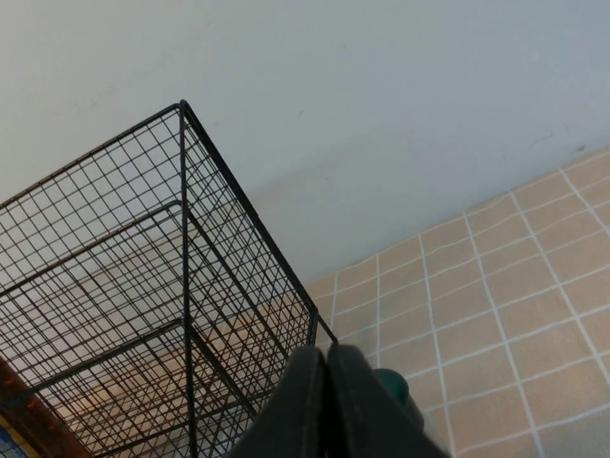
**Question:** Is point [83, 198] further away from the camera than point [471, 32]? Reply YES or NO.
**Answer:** YES

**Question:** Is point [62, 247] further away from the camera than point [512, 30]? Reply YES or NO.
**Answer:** YES

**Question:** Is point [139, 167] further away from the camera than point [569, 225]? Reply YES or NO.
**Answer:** YES

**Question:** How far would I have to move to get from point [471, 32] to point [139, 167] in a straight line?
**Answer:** approximately 335 mm

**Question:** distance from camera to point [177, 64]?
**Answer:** approximately 536 mm

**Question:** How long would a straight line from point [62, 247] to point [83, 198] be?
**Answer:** approximately 68 mm

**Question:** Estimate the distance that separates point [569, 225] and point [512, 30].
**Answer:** approximately 176 mm

